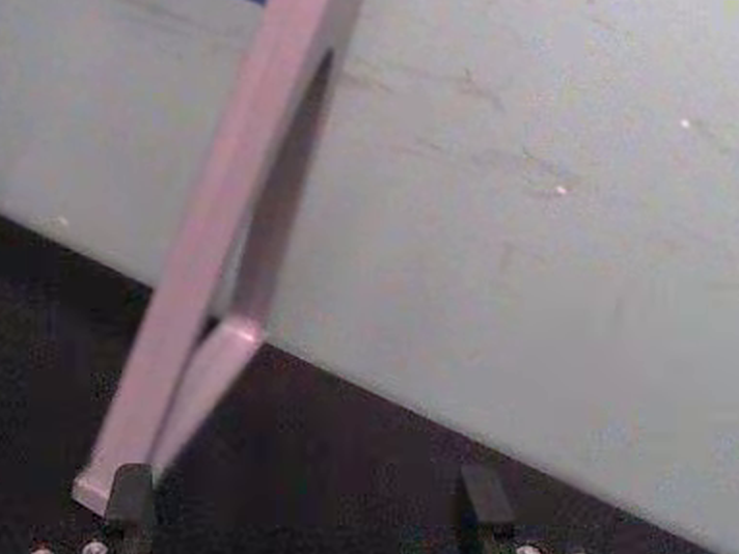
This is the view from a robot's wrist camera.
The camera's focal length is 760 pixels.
Give the depth of pixel x=701, y=203 relative to the camera. Round it. -> 39 cm.
Judging by depth only, is pixel x=218, y=139 nearer to the viewer than pixel x=303, y=443? -> Yes.
What's the range from the camera to pixel x=292, y=78? Round it. -> 26 cm.
